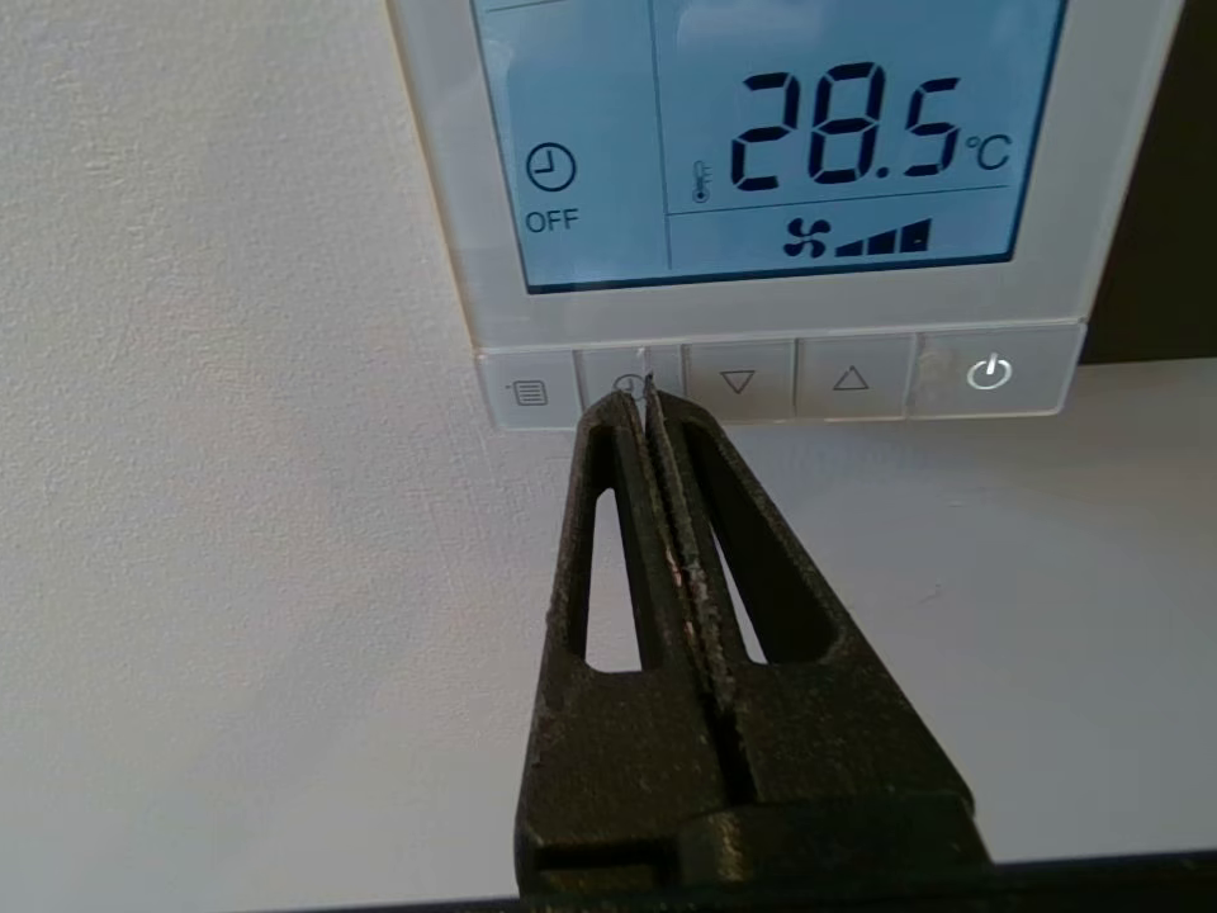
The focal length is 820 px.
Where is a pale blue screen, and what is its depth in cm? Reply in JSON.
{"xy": [606, 76], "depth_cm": 9.9}
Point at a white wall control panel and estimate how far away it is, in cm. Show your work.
Position in the image: (454, 189)
Edge pixels: (440, 214), (1120, 214)
Span in pixels = 1120 - 440 = 680 px
True span ~ 8.6 cm
Depth = focal length * true span / span in pixels = 820 * 8.6 / 680 = 10.4 cm
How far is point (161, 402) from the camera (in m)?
0.16
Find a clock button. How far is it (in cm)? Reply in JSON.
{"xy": [625, 375], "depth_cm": 12.5}
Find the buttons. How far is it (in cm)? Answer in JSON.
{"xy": [847, 379], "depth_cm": 12.1}
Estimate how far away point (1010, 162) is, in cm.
9.9
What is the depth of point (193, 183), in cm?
13.4
